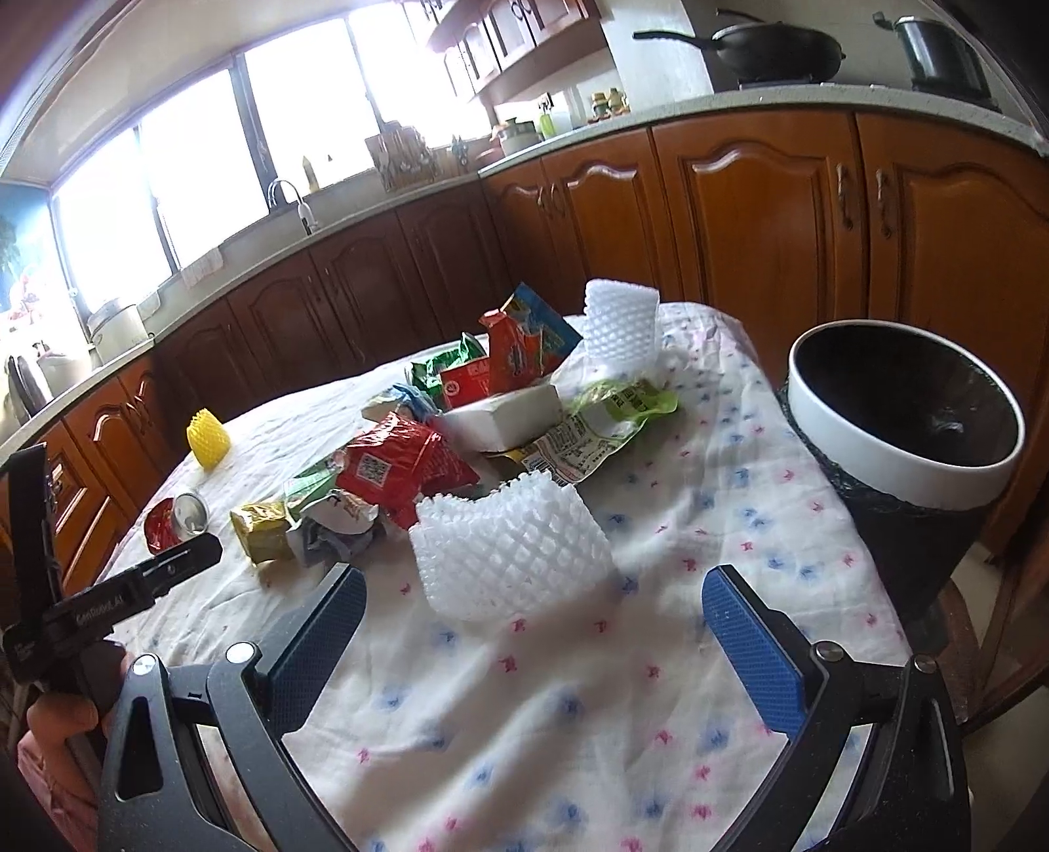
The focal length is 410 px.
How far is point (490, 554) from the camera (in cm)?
14.9
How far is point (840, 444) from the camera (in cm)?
18.6
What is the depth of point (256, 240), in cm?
127.8
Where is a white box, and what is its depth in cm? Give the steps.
Location: (505, 417)
Opposite edges: (489, 397), (507, 450)
Size in the image = sqrt((507 - 489)^2 + (450 - 397)^2) = 56 px
Physical size: about 3.2 cm
Distance = focal length * physical size / size in the image = 410 * 3.2 / 56 = 23.4 cm
